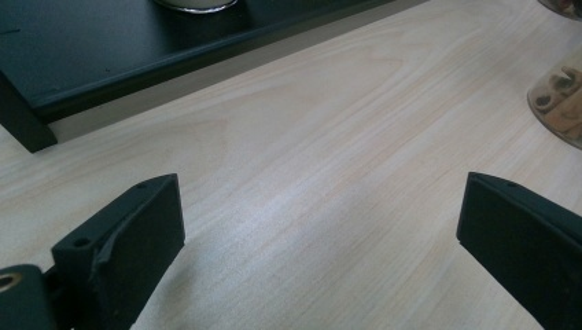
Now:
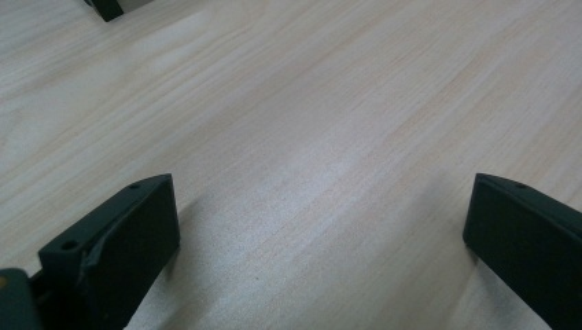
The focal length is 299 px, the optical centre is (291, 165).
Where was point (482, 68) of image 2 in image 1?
[437, 256]
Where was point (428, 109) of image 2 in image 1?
[382, 309]
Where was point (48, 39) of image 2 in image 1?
out of view
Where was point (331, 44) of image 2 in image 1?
[289, 210]
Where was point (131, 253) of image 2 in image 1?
on the gripper
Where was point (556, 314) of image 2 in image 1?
on the gripper
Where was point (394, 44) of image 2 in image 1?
[354, 217]
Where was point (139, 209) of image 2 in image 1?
on the gripper
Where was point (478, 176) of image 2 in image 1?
on the gripper
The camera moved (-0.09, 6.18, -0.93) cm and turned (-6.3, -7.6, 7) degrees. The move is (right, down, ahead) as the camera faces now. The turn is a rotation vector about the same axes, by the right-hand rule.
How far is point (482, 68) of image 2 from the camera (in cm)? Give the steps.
Match in image 1: (437, 256)
Lens distortion: small
With the camera's turn undone = (437, 256) rotated by (6.3, 7.6, -7) degrees = (494, 205)
Shift in y = 205 - 68 = 137 px
Pixels from centre = 205 - 165 = 40 px
Depth = (focal length * move down - pixels from centre * move ahead) / shift = (299 * 6.18 - 40 * (-0.93)) / 137 = (1847.82 - (-37.2)) / 137 = 1885.02 / 137 = 13.8 cm
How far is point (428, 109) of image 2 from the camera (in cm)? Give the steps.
Match in image 1: (382, 309)
Lens distortion: small
With the camera's turn undone = (382, 309) rotated by (6.3, 7.6, -7) degrees = (438, 262)
Shift in y = 262 - 109 = 153 px
Pixels from centre = 262 - 165 = 97 px
Depth = (focal length * move down - pixels from centre * move ahead) / shift = (299 * 6.18 - 97 * (-0.93)) / 153 = (1847.82 - (-90.21)) / 153 = 1938.03 / 153 = 12.7 cm
